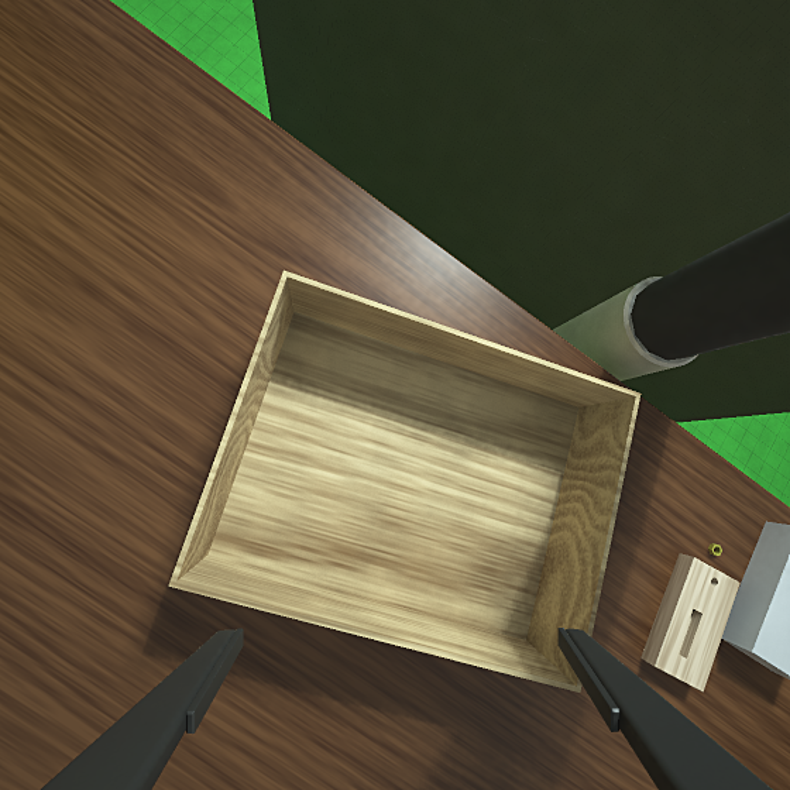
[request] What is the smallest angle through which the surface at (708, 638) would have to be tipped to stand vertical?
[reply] about 90 deg
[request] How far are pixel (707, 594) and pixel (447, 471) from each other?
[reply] about 25.7 centimeters
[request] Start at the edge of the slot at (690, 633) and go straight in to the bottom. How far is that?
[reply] about 0.9 centimeters
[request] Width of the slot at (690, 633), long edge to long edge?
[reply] about 1.0 centimeters
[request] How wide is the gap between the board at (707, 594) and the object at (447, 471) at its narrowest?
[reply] about 10.7 centimeters
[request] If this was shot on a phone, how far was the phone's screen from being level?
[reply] about 12 deg
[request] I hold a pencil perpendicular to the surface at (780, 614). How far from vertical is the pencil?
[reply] about 0 deg
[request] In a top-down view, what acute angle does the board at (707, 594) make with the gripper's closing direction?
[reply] about 62 deg
